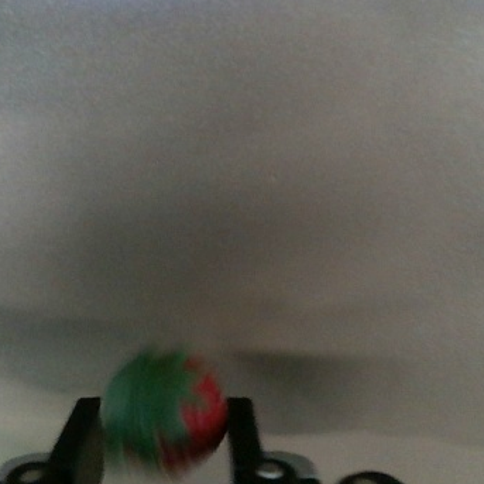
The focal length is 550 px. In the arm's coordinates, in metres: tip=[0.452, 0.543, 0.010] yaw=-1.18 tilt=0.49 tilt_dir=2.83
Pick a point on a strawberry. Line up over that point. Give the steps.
Strawberry: at (161, 411)
Going straight down, the gripper lands at: (173, 406)
Offset right in the picture ≈ 0.007 m, ignoring height (the point only appears left of the landing spot because of the viewpoint)
Offset up in the picture ≈ 0.024 m
Picture right, in the arm's axes = (cos(yaw), sin(yaw)) = (cos(-1.18), sin(-1.18)) = (0.381, -0.925)
Picture up, in the arm's axes = (-sin(yaw), cos(yaw)) = (0.925, 0.381)
Move = offset right · picture right + offset up · picture up = 0.007 · (0.381, -0.925) + 0.024 · (0.925, 0.381) = (0.025, 0.003) m
Goal = tip + move = (0.452, 0.543) + (0.025, 0.003) = (0.477, 0.546) m
Length of the move = √(0.025² + 0.003²) = 0.025 m
Lined up to begin with (within 0.02 m)? 0.025 ≥ 0.02, so no
